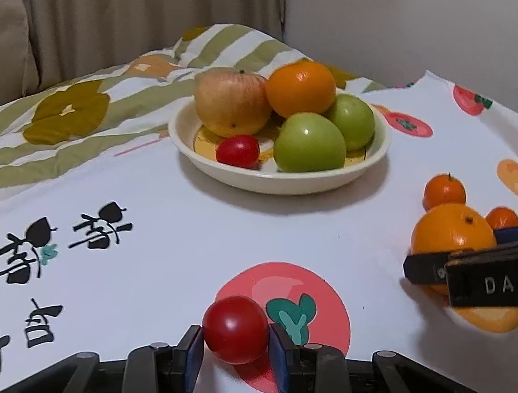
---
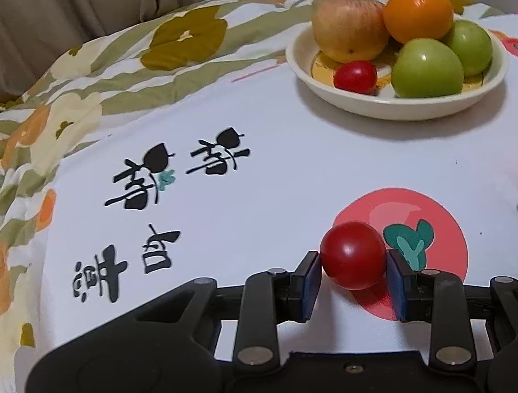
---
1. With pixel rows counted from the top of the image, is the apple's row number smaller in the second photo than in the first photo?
Yes
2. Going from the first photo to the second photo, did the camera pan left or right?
Left
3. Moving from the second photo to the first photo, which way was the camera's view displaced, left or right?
Right
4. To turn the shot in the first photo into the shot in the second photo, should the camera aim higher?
No
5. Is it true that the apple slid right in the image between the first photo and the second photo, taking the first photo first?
Yes
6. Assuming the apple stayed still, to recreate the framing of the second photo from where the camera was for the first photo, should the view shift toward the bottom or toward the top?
Toward the bottom
